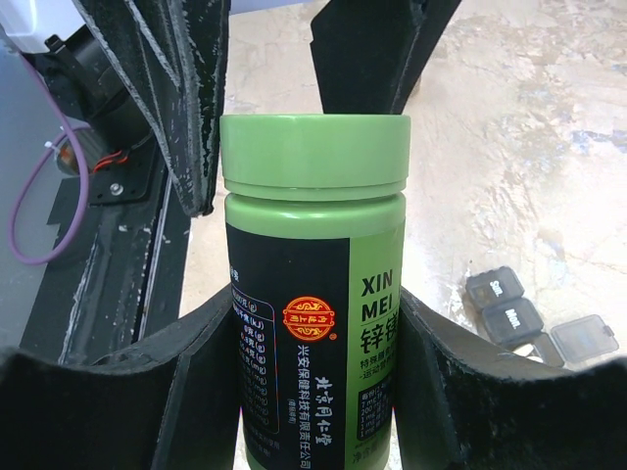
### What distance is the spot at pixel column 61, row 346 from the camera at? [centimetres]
I'd say 35.3 centimetres.

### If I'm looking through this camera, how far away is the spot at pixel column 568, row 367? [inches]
Close to 11.2 inches.

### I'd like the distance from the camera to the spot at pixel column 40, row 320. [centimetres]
Depth: 36.8 centimetres.

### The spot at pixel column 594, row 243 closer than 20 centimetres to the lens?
no

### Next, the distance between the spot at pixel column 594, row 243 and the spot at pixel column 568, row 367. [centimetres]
Looks like 12.2 centimetres.

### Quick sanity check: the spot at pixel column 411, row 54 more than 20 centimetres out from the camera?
no

